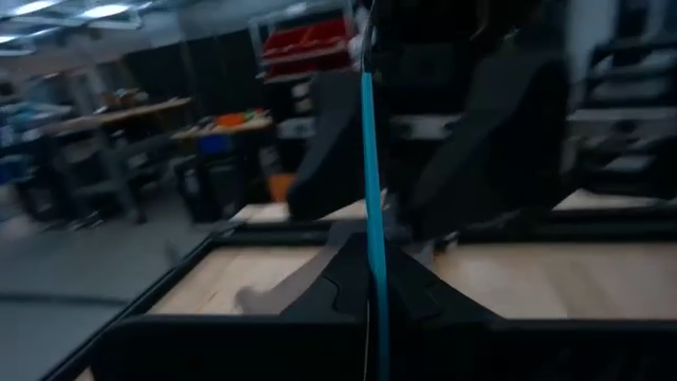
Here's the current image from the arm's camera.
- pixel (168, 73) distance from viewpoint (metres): 3.927
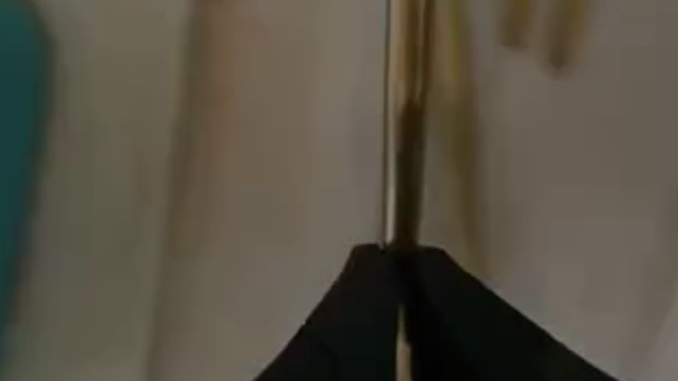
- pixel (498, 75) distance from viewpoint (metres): 0.163
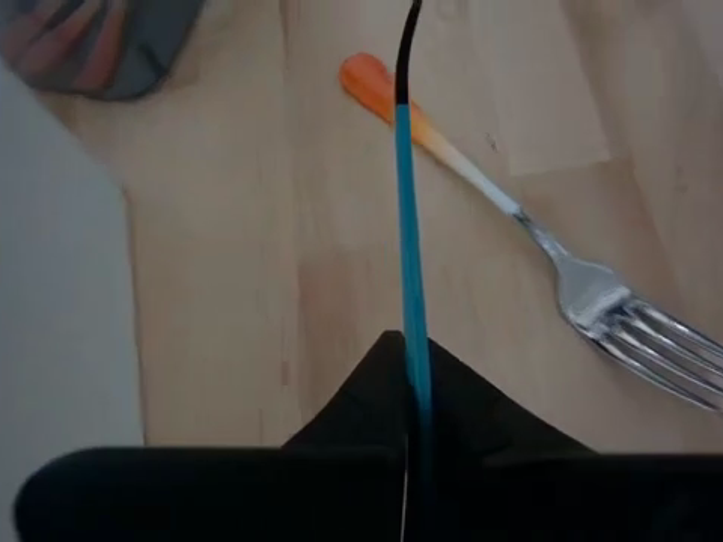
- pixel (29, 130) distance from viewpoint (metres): 0.160
